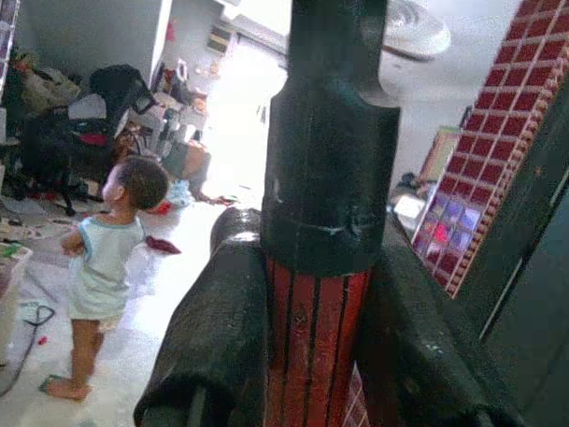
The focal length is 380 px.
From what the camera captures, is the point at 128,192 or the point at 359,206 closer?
the point at 359,206

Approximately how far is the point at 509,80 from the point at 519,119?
0.113 meters

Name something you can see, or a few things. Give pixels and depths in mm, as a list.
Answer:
- red-and-black striped broom handle [319, 341]: 71 mm
- small child [106, 256]: 1010 mm

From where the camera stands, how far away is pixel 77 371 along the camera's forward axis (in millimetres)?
1106

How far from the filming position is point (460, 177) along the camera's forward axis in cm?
84.9

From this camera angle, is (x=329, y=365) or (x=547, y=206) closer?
(x=329, y=365)

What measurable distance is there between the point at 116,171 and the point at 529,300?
1037mm

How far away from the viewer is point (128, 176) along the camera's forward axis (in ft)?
3.350

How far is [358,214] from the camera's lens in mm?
62

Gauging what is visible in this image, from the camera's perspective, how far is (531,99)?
0.761 meters

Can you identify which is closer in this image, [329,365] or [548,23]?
[329,365]

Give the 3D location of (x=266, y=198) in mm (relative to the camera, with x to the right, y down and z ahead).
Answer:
(-3, -3, 67)

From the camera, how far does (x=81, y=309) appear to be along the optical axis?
1.030 metres

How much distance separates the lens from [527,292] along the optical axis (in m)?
0.778

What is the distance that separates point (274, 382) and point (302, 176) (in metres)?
0.043

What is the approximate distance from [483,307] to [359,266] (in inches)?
34.03

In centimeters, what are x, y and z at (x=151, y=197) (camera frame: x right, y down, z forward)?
(-37.0, -4.5, 105.7)

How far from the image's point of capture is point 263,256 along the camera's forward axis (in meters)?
0.071
